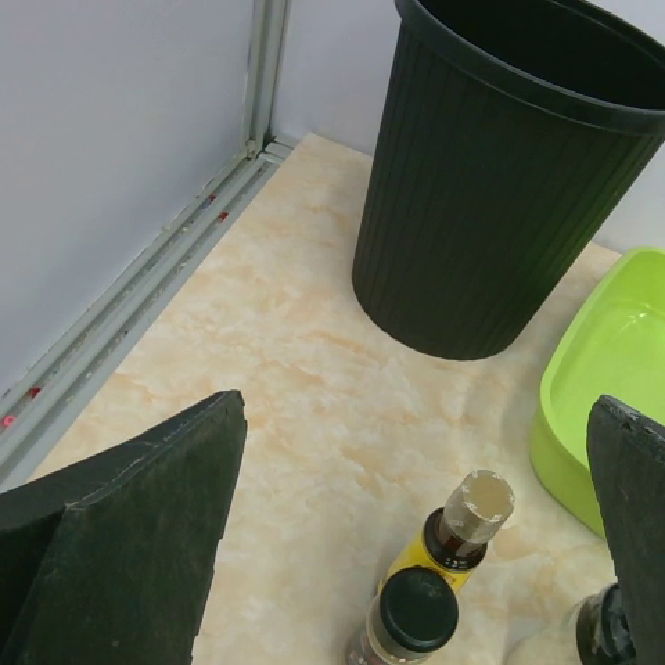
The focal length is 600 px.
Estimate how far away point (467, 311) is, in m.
0.513
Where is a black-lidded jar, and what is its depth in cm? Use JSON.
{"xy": [410, 624], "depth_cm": 28.5}
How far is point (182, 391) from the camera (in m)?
0.456
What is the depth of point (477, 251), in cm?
46.2
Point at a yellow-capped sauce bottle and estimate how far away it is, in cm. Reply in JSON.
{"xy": [446, 547], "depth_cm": 30.7}
